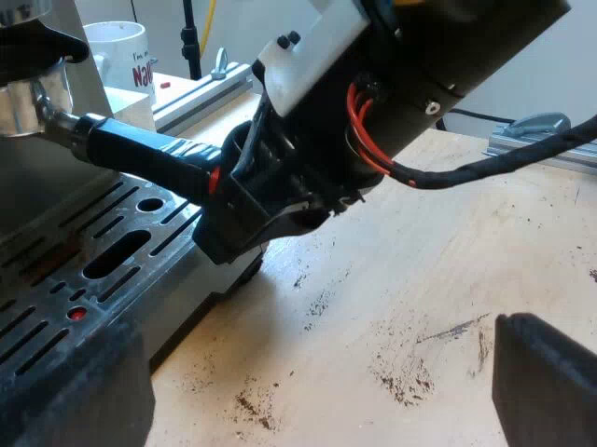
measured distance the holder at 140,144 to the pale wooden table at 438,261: 26.6 cm.
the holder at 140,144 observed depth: 28.7 cm.
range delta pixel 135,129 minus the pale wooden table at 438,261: -15.8 cm.
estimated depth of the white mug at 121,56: 63.2 cm.
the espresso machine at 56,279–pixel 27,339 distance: 5.0 cm.
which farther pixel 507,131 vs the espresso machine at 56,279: Pixel 507,131.
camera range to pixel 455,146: 62.2 cm.
